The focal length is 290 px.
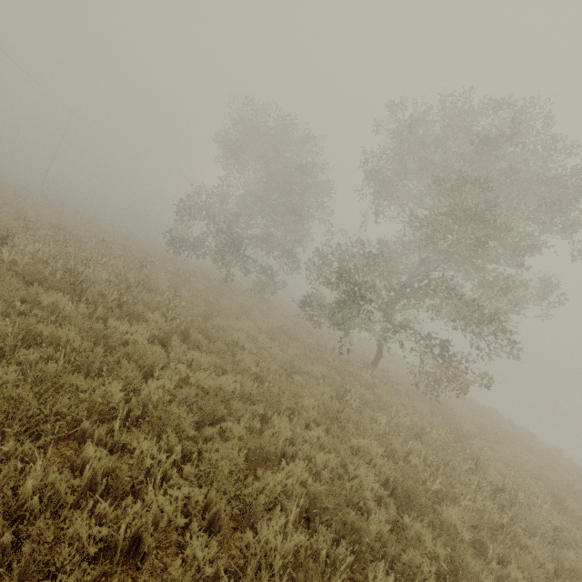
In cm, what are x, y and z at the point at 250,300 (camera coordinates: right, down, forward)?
(-276, 65, 1984)

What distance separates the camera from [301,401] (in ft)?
22.5

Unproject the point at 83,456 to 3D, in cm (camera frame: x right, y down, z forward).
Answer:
(-232, 185, 324)

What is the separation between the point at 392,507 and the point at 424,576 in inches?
42.0

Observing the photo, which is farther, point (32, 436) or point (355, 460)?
point (355, 460)

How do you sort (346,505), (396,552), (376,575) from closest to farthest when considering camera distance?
(376,575) < (396,552) < (346,505)

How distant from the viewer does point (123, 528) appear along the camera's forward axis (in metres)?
2.54

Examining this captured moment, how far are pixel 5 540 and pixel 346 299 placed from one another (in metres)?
10.4

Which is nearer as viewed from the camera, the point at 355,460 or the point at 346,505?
the point at 346,505

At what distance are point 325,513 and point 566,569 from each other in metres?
4.87

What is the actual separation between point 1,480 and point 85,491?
71 cm

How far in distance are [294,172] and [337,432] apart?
58.1 ft

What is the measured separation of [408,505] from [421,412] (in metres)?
7.23

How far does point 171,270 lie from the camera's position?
18281 millimetres

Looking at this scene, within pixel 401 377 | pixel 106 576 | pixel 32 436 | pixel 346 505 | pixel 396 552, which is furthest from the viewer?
pixel 401 377

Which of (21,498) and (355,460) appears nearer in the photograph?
(21,498)

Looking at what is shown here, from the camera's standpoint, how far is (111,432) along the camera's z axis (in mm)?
3887

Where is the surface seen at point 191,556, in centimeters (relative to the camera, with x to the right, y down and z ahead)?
(-91, 242, 265)

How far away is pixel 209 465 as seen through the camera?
3.56 meters

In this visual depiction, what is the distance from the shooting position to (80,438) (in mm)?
3672

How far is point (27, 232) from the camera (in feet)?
34.3

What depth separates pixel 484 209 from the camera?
10.4 metres

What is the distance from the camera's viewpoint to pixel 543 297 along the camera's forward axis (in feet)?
42.8
